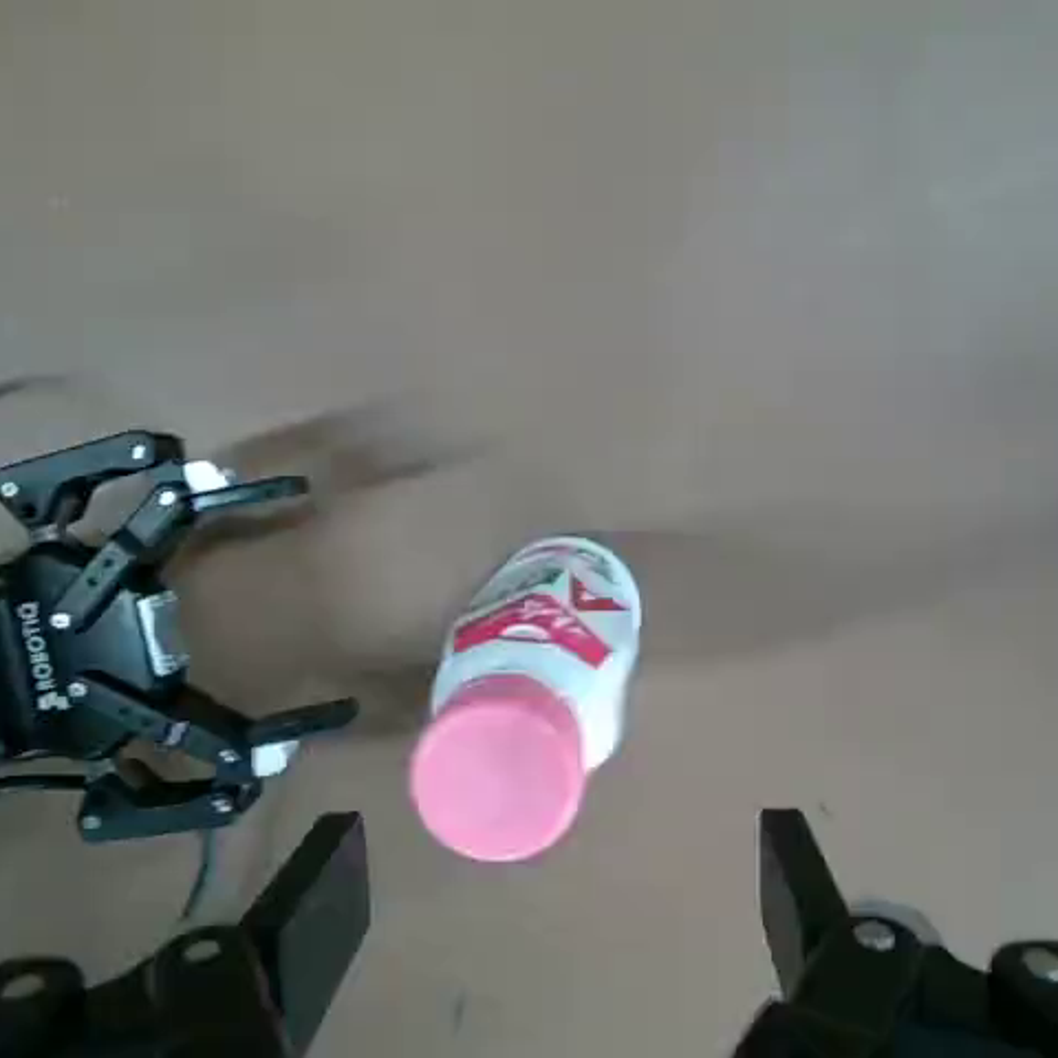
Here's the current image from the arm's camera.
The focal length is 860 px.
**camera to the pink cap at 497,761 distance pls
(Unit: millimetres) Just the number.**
190

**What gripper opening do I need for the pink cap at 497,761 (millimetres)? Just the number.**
39

